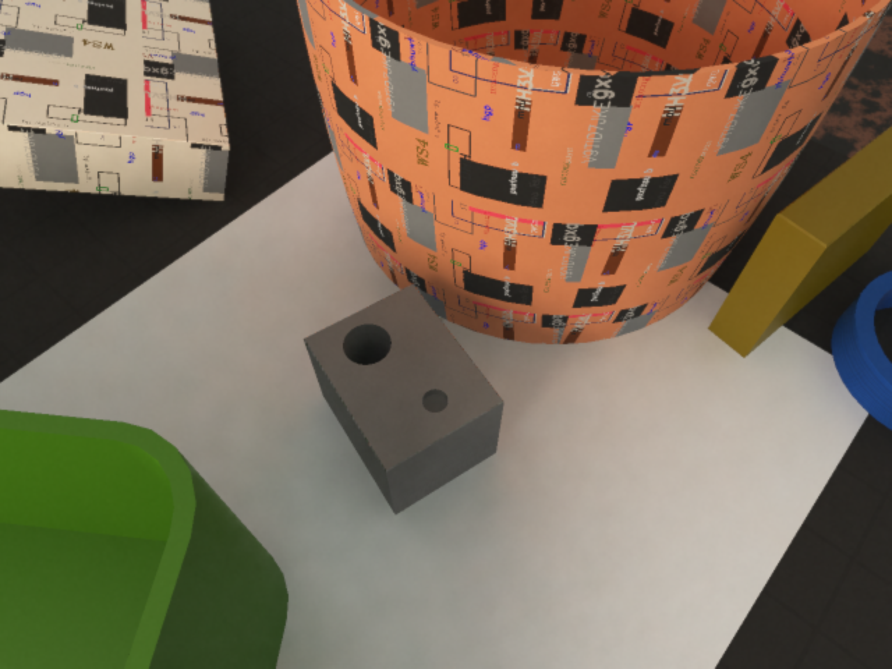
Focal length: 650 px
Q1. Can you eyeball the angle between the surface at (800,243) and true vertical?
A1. ~0 degrees

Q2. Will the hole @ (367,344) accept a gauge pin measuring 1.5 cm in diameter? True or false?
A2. True

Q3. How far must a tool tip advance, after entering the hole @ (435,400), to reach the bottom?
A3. ~0.5 cm

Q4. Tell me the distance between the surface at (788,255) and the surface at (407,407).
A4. ~17.5 cm

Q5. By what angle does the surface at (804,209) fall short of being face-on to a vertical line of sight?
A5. ~0 degrees

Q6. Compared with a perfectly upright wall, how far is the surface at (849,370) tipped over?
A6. ~0 degrees

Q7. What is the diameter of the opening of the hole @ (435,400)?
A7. ~1.1 cm

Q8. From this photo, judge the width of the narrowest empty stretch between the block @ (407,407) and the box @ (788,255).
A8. ~13.5 cm

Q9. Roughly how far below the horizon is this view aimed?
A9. ~57 degrees

